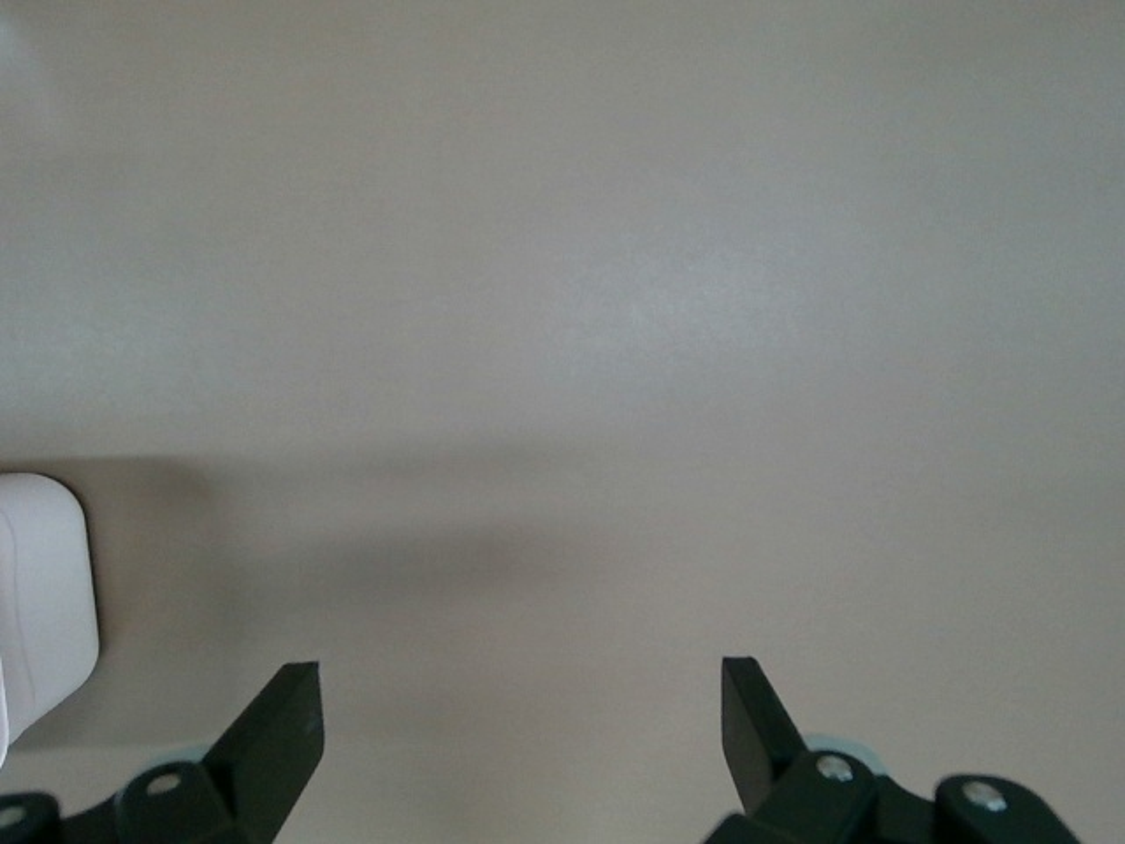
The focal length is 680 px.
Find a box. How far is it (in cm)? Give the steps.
Location: (37, 600)
Edges: (50, 479), (50, 711)
Size in the image = 711 - 479 = 232 px
True size ~ 18.2 cm
Distance from the camera = focal length * true size / size in the image = 680 * 18.2 / 232 = 53.3 cm
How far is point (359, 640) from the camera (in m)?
0.594
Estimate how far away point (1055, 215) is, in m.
0.552
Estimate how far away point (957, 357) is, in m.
0.564
